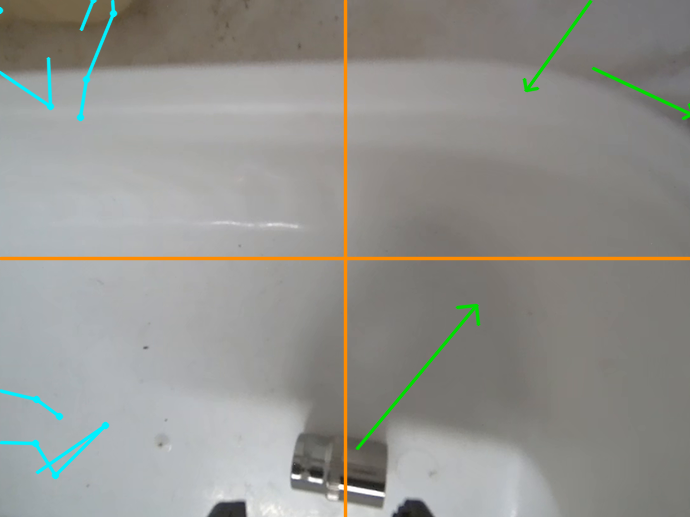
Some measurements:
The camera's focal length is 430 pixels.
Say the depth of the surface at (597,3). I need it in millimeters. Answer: 101
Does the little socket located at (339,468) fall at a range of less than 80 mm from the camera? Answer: Nope
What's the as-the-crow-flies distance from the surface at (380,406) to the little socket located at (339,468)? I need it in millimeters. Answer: 19
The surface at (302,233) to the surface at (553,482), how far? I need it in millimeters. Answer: 94
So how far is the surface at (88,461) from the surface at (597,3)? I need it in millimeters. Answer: 179
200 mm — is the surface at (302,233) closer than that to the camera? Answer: Yep
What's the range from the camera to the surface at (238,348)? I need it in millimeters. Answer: 121
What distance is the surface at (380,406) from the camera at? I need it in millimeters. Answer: 120
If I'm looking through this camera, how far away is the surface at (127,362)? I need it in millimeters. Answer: 123
